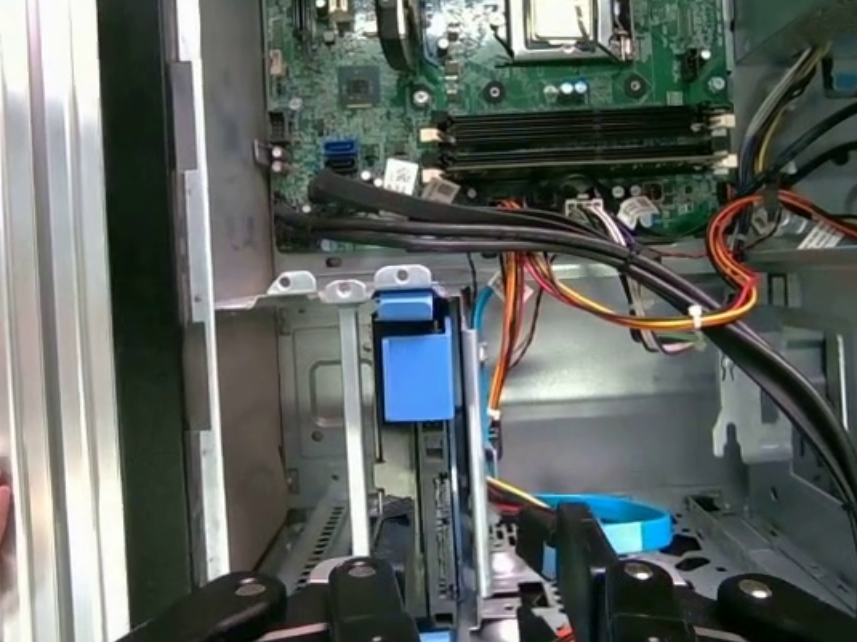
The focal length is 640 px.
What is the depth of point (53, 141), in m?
0.35
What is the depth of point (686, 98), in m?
0.33
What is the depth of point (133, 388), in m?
0.18
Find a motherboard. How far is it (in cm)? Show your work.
Pixel: (486, 40)
Endpoints: (266, 58), (726, 58)
Apparent span = 726 − 266 = 460 px
Actual span ≈ 24.4 cm
Distance = focal length × actual span / apparent span = 640 × 24.4 / 460 = 33.9 cm
